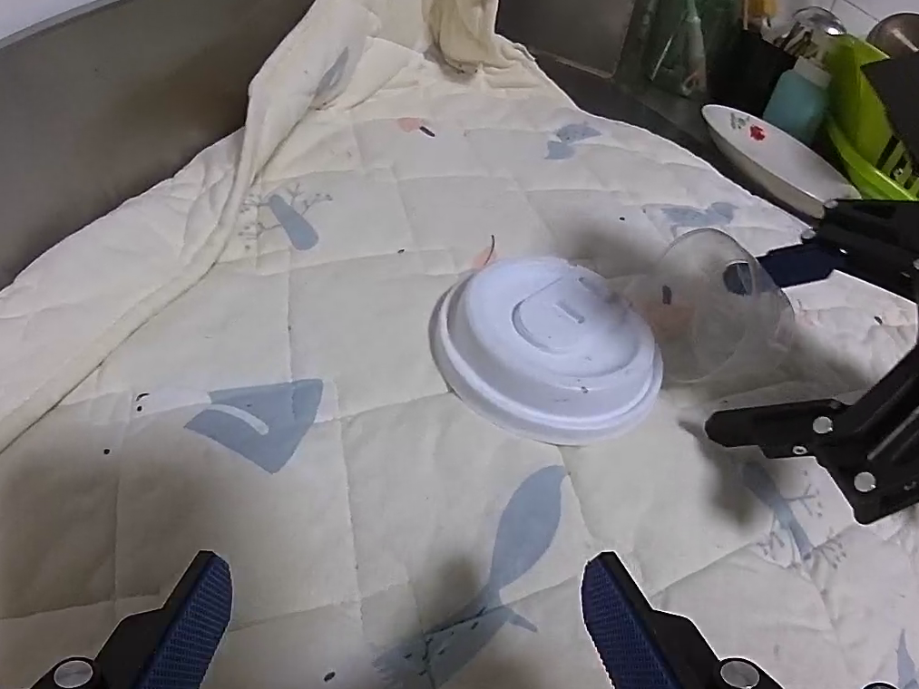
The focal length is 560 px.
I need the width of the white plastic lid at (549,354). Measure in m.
About 0.085 metres across.
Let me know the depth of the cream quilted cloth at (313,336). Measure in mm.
About 211 millimetres from the camera.
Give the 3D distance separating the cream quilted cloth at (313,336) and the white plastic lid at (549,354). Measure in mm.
88 millimetres
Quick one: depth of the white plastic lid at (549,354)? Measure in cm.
It's 19.5 centimetres away.
